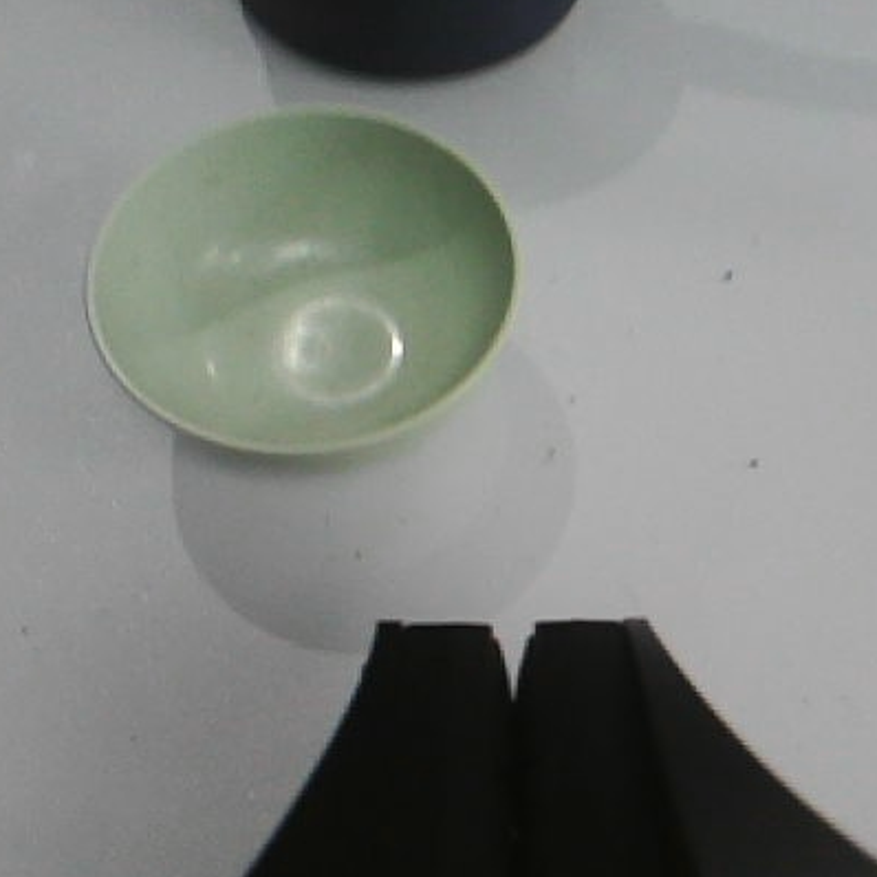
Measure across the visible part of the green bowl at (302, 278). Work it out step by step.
Physical size ~ 13.6 cm
Edge pixels: (89, 282), (516, 282)
Size in pixels = 516 - 89 = 427 px
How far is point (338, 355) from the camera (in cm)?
39.4
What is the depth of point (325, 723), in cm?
33.1
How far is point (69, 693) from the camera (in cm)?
33.3
